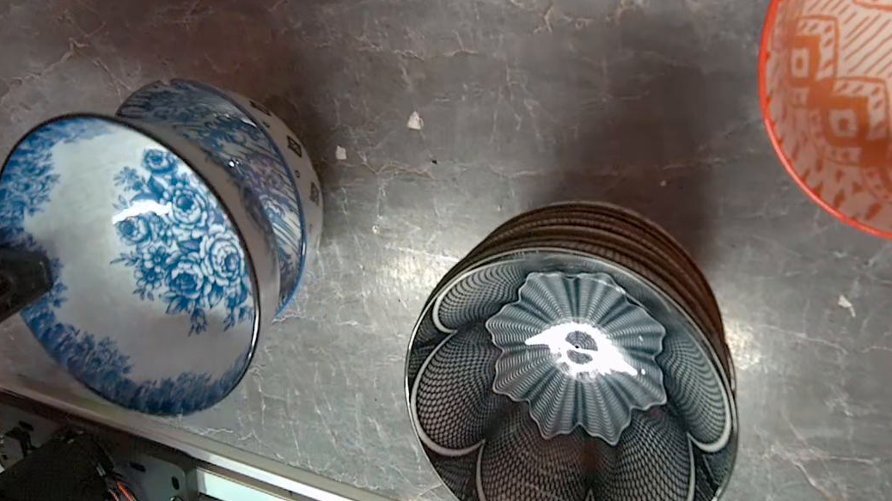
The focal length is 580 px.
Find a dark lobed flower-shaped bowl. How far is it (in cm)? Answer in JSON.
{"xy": [567, 368], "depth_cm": 24.4}
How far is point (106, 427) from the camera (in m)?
0.445
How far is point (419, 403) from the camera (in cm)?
21.7
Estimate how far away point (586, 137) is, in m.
0.274
